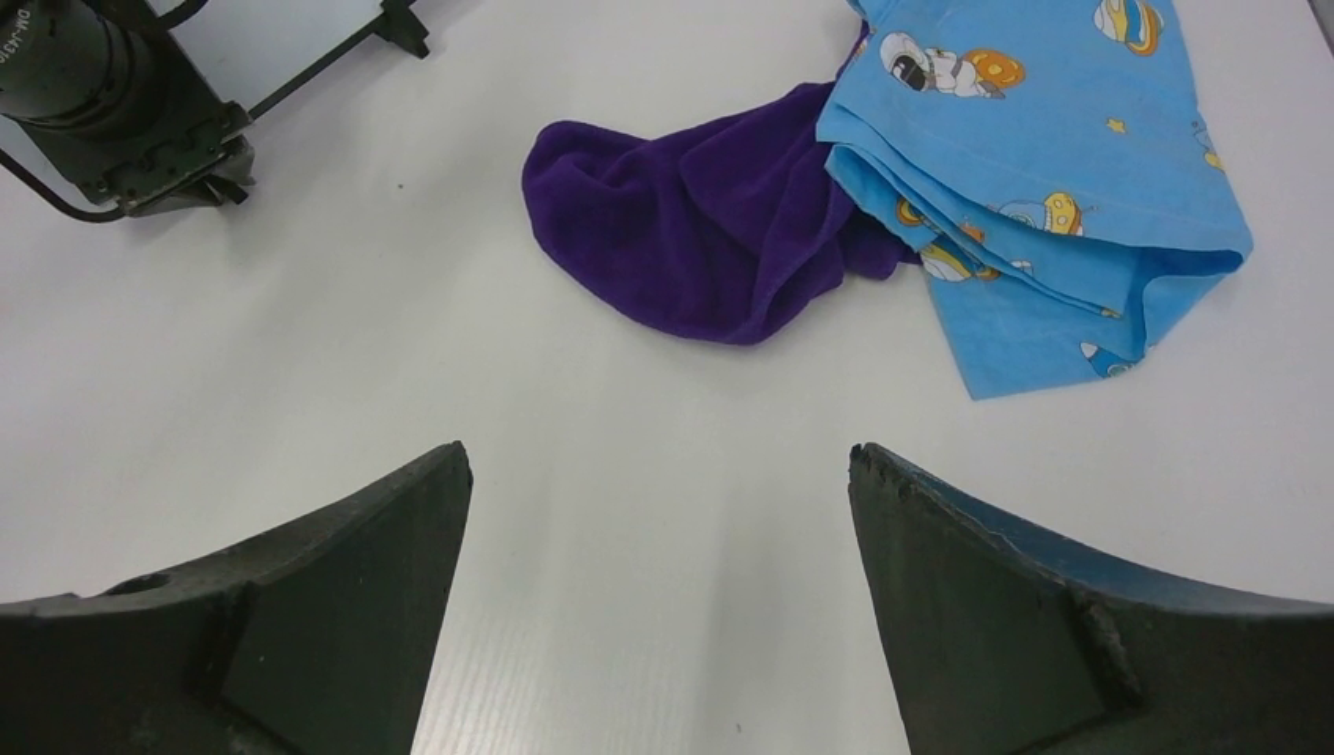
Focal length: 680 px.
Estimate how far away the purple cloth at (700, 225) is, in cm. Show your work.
Physical span ≈ 15.7 cm
Edges: (547, 250), (853, 202)
Span in the image = √((853 − 547)² + (250 − 202)²) = 310 px
Distance from the camera = focal length × physical span / span in the image = 680 × 15.7 / 310 = 34.4 cm
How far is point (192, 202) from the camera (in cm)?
36.4
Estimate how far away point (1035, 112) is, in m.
0.351
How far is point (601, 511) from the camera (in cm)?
29.8
